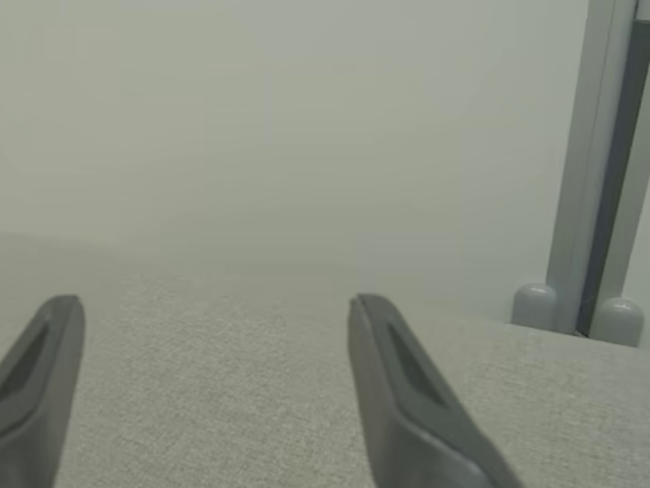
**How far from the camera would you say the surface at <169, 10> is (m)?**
0.708 meters.

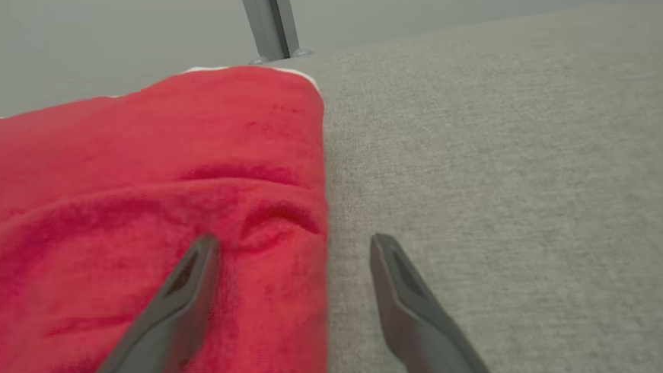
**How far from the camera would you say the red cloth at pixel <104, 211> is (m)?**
0.097 meters.

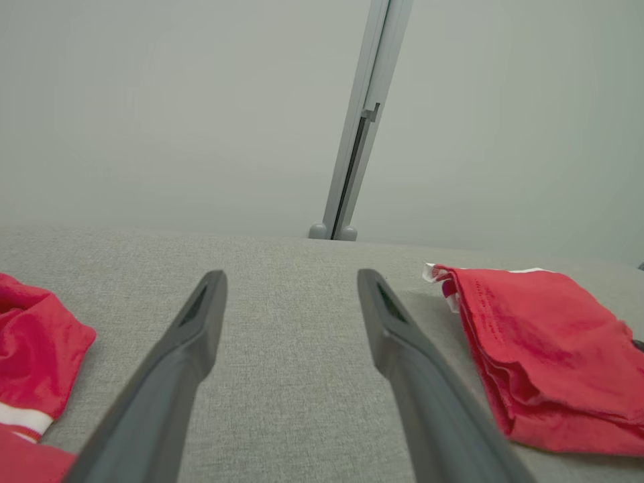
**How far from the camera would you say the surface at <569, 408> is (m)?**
0.194 meters.

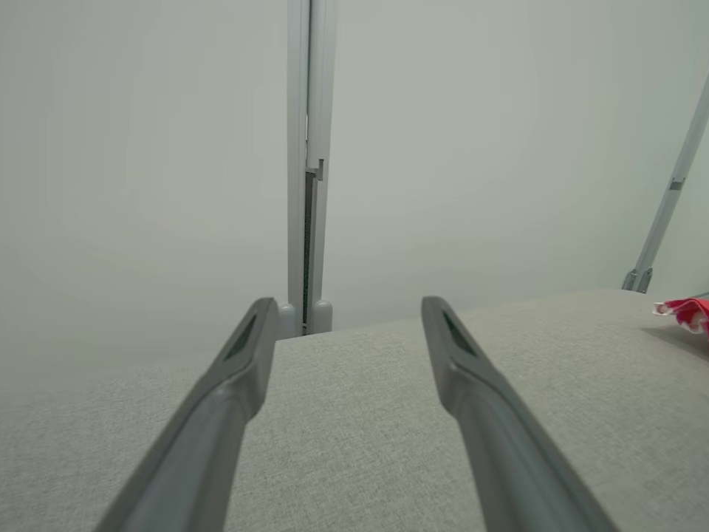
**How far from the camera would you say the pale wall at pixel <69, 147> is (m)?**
0.462 meters.

